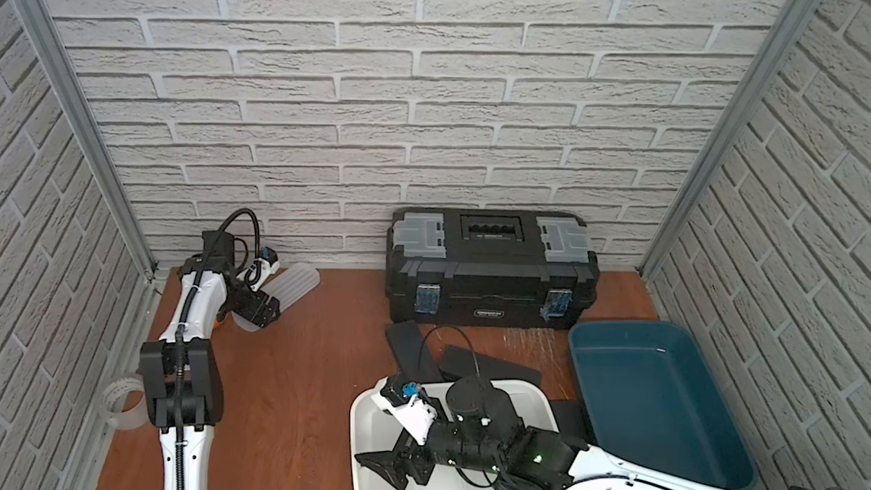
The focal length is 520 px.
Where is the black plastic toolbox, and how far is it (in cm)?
(447, 265), 99.8 cm
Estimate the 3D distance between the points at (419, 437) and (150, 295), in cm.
81.3
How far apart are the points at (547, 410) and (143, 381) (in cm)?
65.7
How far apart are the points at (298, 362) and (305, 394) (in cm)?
7.8
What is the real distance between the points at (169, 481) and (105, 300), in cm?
55.3
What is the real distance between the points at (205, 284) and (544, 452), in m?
0.56
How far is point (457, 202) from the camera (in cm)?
114.4
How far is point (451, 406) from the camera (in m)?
0.60
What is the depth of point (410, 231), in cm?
105.7
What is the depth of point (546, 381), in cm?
104.1
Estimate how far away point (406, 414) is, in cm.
65.4
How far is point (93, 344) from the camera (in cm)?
104.6
